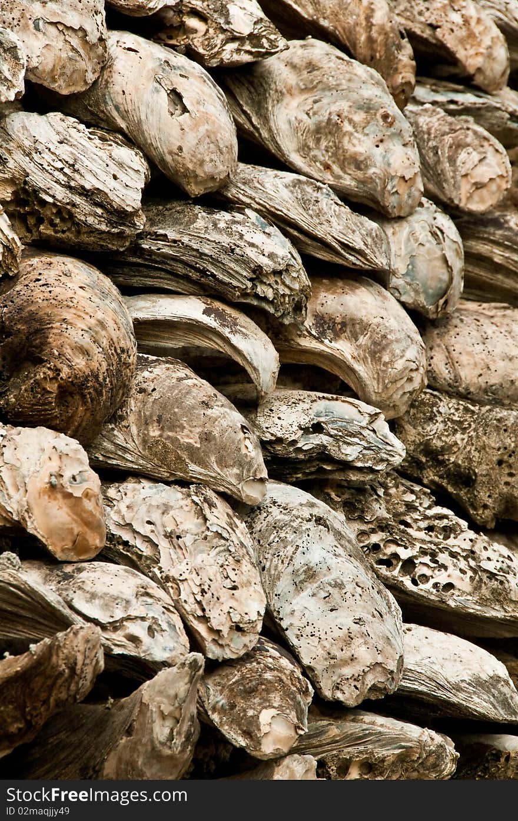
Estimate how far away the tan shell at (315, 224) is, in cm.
409.7
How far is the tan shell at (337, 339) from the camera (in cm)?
410.4
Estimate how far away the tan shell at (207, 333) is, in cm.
403.1
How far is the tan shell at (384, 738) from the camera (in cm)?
397.3
